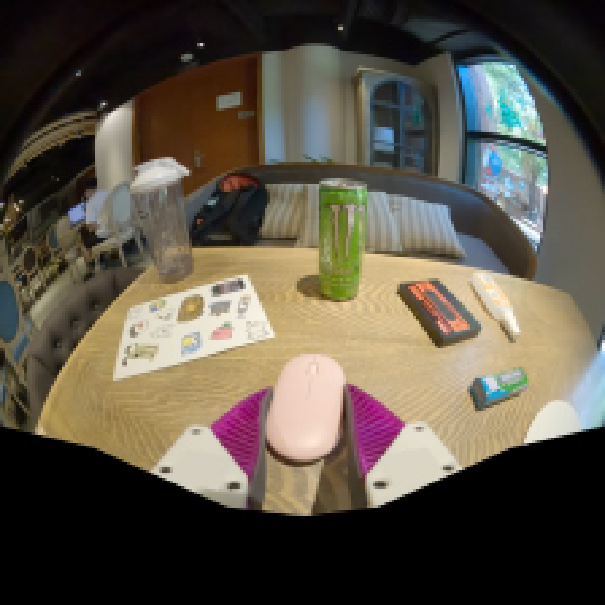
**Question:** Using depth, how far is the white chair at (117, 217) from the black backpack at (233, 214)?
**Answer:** 183.3 centimeters

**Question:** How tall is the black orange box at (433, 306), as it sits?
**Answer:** 1.6 centimeters

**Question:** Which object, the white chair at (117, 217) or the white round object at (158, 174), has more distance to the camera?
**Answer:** the white chair

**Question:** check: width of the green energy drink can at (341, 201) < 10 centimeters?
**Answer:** yes

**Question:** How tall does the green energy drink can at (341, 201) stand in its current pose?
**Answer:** 14.9 centimeters

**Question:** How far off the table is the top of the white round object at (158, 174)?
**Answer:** 21.0 centimeters

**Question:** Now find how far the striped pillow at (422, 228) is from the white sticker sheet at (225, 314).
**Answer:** 95.3 centimeters

